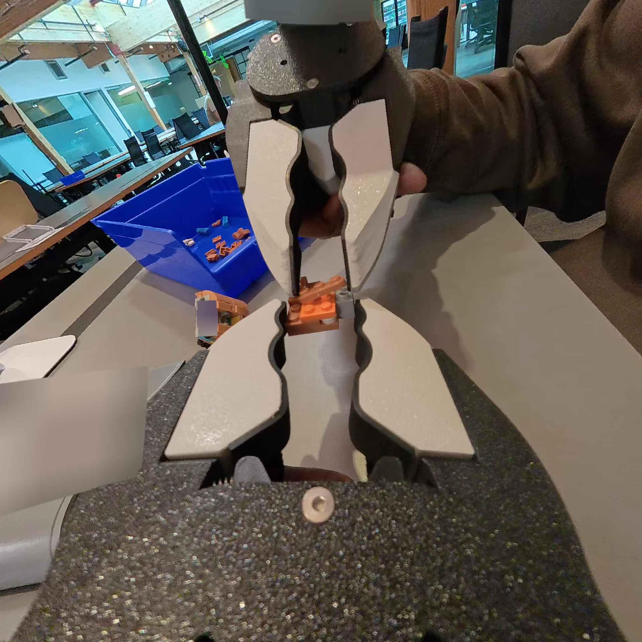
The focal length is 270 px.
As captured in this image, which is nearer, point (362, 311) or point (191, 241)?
point (362, 311)

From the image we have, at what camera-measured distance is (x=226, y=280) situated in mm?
298

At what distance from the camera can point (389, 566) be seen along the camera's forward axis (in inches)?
1.67

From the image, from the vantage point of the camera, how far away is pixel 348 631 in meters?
0.037

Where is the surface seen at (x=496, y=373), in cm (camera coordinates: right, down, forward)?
(11.6, 3.5, 17.8)

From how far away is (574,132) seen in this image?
25.6 cm

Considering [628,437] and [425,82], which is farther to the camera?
[425,82]

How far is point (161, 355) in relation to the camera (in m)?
0.296

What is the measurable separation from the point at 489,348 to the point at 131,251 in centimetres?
50.9

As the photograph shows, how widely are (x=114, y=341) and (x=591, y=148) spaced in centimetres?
56.4

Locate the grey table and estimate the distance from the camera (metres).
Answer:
(503, 313), 0.208 metres

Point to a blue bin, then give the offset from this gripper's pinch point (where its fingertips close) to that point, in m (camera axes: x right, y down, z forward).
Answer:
(167, 240), offset (-0.159, -0.074, 0.135)

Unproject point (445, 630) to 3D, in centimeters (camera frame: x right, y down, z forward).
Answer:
(1.7, 4.3, 3.7)

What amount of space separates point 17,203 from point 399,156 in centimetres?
222.9

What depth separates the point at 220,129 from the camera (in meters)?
3.255

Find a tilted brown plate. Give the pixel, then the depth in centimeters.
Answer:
(324,286), 13.1 centimeters

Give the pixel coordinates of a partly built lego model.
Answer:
[224,313]

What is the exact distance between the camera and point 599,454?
134 mm

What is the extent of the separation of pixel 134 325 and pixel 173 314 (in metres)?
0.059

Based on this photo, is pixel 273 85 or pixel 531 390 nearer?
pixel 273 85

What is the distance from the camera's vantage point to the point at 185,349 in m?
0.292
